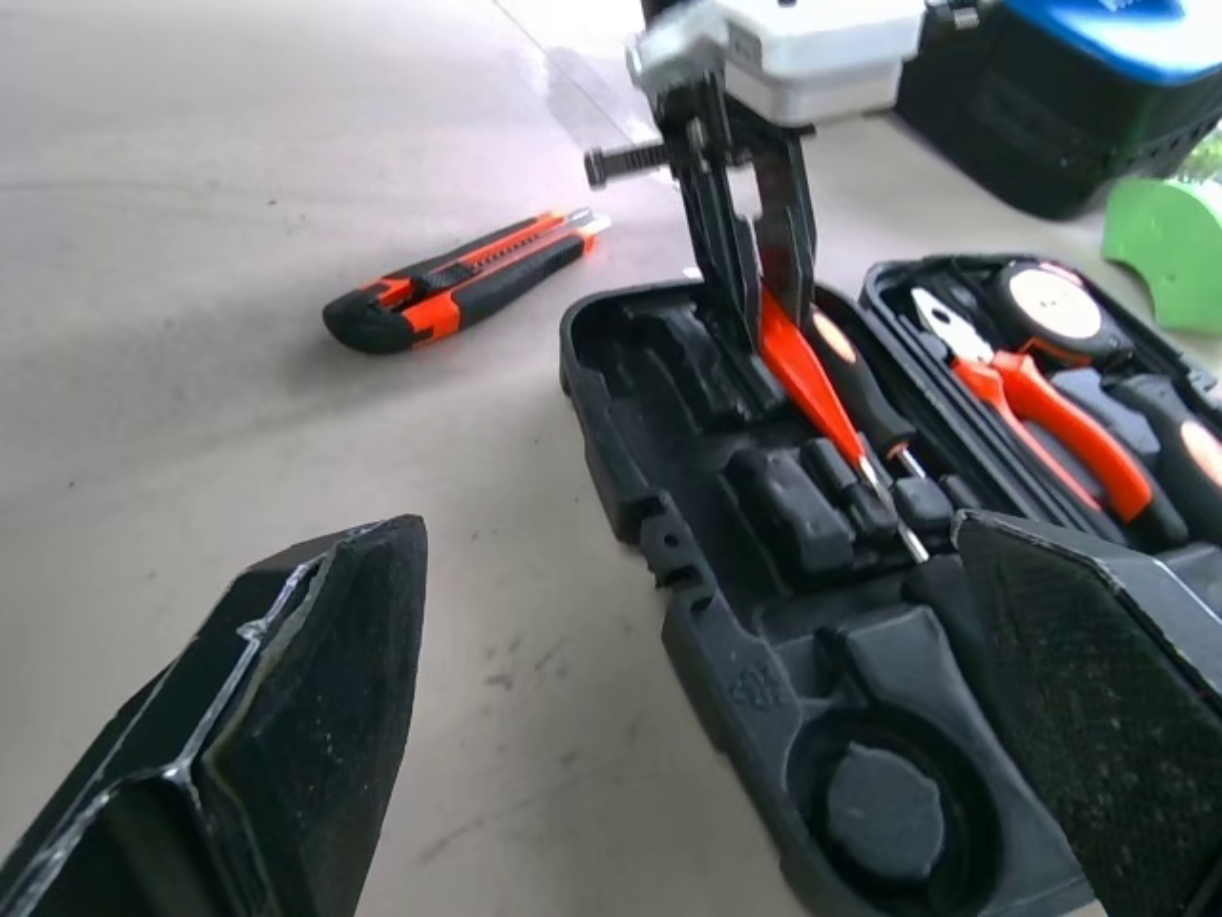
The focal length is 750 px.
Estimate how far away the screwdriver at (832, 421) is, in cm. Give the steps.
Real span ≈ 11.2 cm
Endpoints: (760, 312), (925, 560)
Apparent span = √((925 - 760)² + (560 - 312)²) = 298 px
Depth = focal length · real span / apparent span = 750 · 11.2 / 298 = 28.2 cm
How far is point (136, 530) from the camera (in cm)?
23.9
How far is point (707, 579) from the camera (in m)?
0.231
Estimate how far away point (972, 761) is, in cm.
20.7
